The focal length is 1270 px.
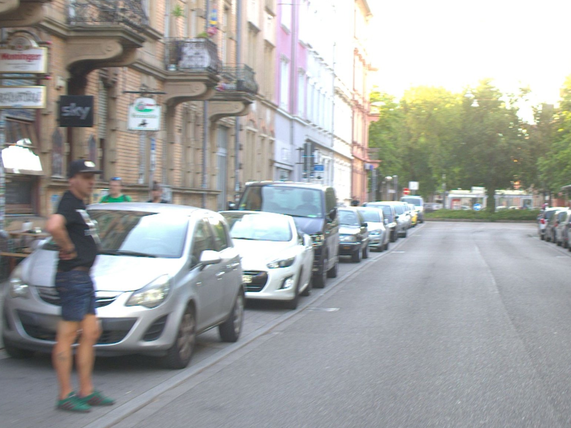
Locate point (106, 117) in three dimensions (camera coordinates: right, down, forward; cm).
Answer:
(-358, -192, 2541)

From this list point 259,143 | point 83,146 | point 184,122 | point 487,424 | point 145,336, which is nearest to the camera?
point 487,424

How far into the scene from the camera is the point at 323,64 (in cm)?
6188

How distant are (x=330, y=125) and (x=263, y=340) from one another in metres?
50.5

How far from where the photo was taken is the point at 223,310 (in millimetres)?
12478

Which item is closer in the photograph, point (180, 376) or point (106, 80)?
point (180, 376)

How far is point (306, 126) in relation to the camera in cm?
5498

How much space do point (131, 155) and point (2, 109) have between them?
7400mm

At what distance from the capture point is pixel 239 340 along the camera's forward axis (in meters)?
13.9

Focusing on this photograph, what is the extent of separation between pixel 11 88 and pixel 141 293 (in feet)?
32.2

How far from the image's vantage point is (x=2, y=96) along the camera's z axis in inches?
774

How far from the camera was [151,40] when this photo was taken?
2429 centimetres

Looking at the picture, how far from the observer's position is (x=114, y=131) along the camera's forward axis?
2665 centimetres

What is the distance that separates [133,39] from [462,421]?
50.6 ft

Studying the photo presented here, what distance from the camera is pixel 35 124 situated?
21.9m

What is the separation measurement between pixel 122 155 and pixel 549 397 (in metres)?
17.7

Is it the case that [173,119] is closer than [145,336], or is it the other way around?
[145,336]

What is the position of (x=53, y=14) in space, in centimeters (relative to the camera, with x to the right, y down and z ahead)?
(-346, -296, 1898)

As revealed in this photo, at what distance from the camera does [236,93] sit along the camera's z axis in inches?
1440

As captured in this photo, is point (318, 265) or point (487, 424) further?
point (318, 265)

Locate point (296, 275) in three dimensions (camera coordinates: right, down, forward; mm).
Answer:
(164, 883, 18265)

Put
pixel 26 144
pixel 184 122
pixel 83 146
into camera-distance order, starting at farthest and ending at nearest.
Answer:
1. pixel 184 122
2. pixel 83 146
3. pixel 26 144

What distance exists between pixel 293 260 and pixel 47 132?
6.17 metres
